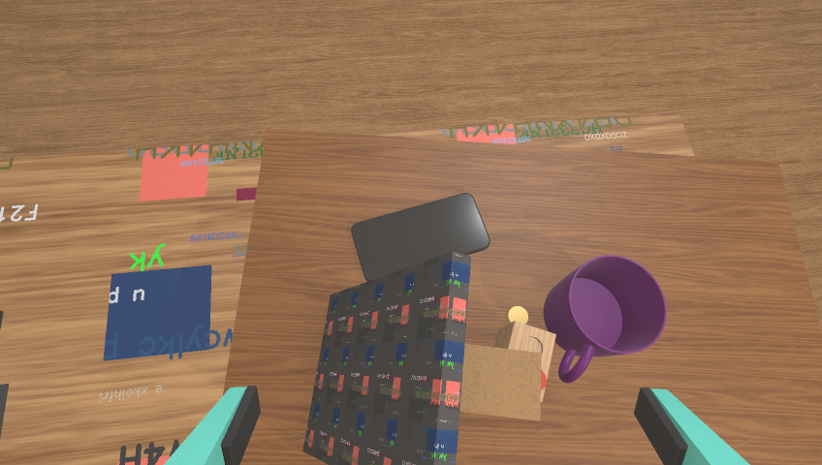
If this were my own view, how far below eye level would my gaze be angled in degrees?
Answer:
About 70 deg.
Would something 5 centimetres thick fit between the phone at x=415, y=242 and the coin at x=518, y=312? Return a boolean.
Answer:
True
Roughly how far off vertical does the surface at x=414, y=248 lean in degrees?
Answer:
About 90 deg.
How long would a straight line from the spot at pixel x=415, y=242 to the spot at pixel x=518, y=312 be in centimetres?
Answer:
About 14 centimetres.
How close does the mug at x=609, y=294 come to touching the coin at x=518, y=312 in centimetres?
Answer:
About 2 centimetres.
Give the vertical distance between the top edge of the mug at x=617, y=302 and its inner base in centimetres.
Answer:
About 8 centimetres.
